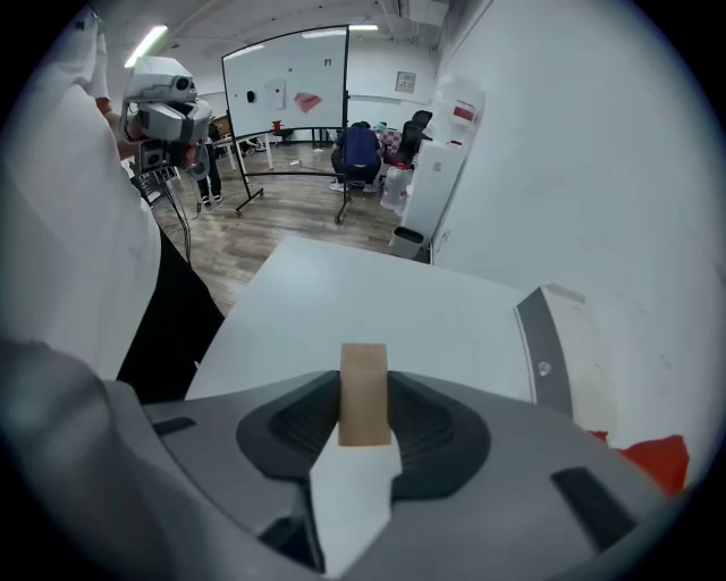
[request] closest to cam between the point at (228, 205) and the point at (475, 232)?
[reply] The point at (475, 232).
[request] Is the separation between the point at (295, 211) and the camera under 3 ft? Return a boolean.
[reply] False
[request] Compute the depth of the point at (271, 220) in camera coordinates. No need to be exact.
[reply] 5 ft.
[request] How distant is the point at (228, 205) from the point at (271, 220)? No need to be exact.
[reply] 3 ft.
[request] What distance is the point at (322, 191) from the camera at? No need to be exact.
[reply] 7 ft.
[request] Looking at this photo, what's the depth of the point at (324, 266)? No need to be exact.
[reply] 1 ft.
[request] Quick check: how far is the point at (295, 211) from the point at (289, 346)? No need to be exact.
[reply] 6 ft.
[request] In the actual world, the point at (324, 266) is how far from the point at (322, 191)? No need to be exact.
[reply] 7 ft.
